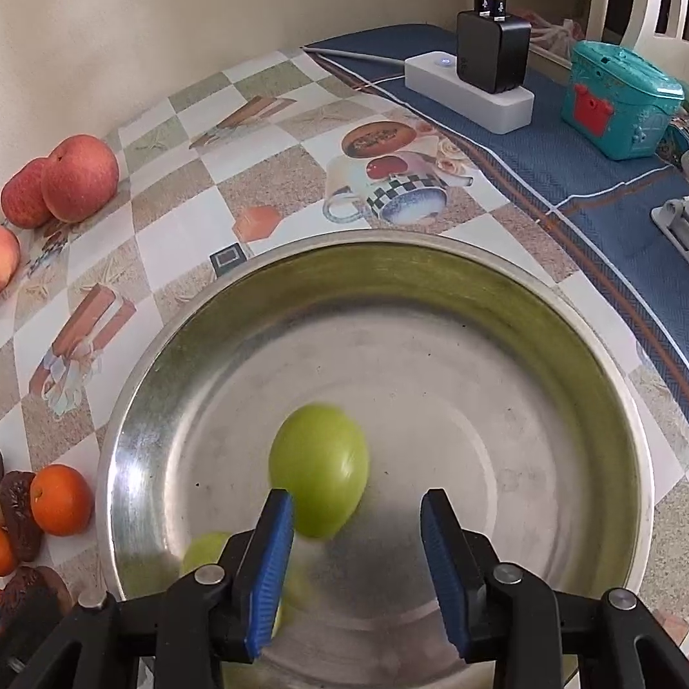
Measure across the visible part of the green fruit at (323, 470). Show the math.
True span ≈ 4.5 cm
Opposite edges: (291, 413), (350, 518)
Span in the image = sqrt((350 - 291)^2 + (518 - 413)^2) = 120 px
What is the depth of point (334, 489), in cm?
13.5
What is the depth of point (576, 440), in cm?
15.2
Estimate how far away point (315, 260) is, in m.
0.178
